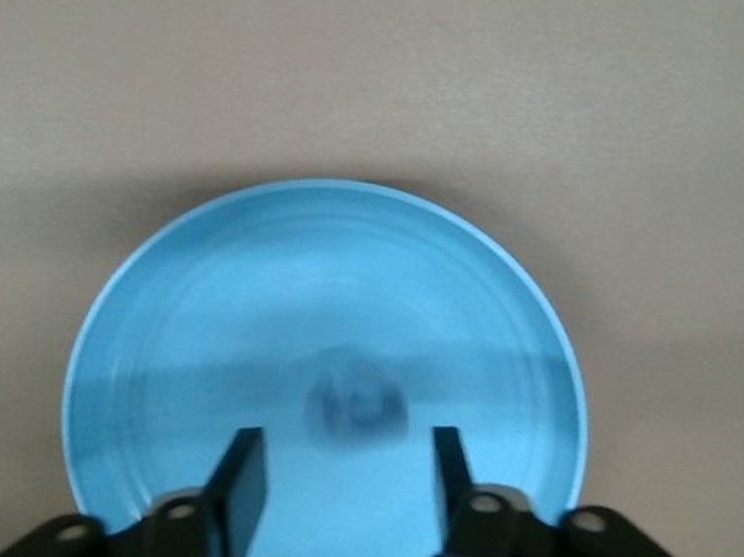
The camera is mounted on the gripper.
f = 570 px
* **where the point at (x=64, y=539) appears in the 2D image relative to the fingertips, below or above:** below
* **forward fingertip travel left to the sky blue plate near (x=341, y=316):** 0.064 m
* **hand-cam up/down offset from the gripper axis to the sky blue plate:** 0.025 m up
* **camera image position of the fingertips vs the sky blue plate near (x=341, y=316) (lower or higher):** lower
